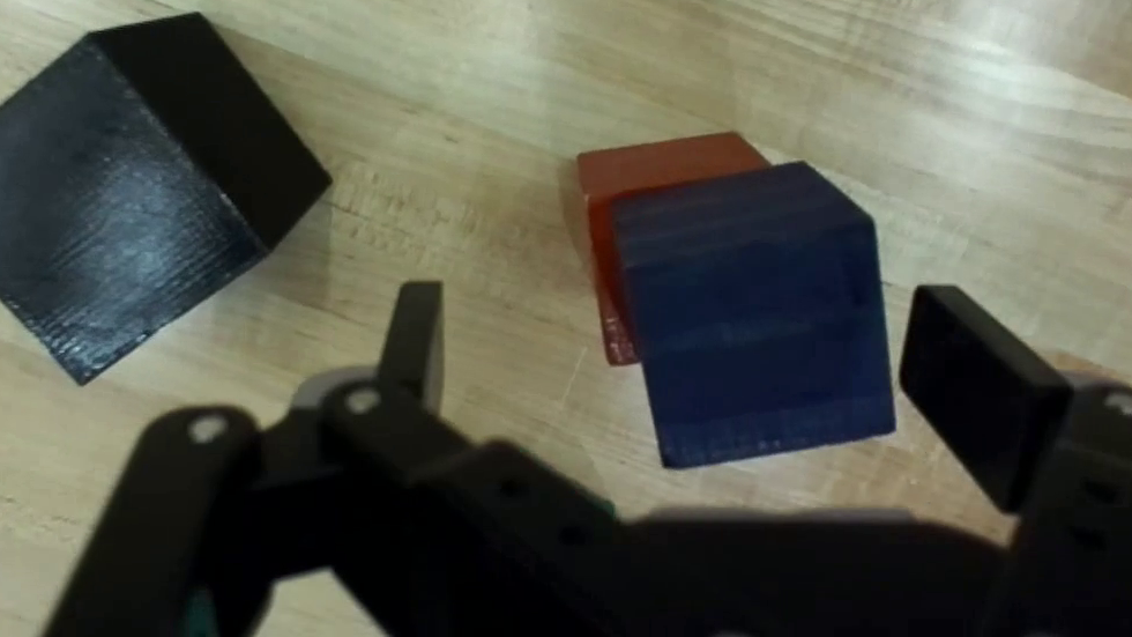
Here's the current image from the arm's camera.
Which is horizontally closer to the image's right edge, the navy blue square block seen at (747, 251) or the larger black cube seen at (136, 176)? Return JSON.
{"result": "the navy blue square block"}

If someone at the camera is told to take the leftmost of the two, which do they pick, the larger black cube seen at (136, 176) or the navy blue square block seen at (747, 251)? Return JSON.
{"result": "the larger black cube"}

